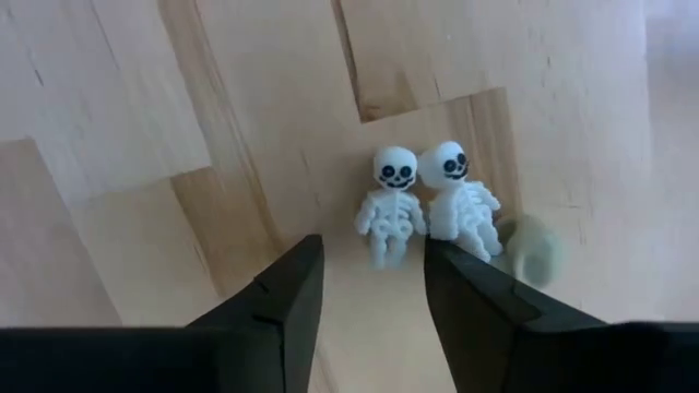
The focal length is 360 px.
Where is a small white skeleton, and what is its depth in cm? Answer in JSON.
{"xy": [389, 216], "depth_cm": 10.0}
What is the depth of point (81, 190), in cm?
10.0
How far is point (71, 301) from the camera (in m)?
0.11
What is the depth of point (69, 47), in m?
0.09
